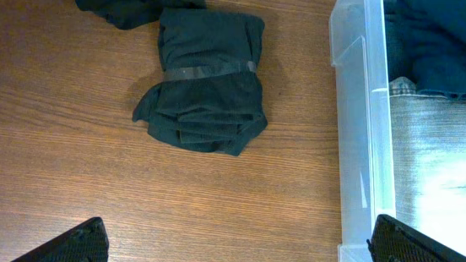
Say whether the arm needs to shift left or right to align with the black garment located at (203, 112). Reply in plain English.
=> In the photo, the black garment located at (203, 112) is found to the left of the gripper.
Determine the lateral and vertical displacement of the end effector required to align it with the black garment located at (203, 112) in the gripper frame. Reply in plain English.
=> In the gripper's frame, pointing the fingers straight at the black garment located at (203, 112) calls for a shift of 4.0 cm to the left and 3.2 cm down.
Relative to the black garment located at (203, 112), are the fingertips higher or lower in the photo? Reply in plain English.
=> The fingertips are lower in the photo.
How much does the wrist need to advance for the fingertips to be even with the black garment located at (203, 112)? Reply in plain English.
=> The fingertips would come level with the black garment located at (203, 112) after a forward move of 19.2 cm.
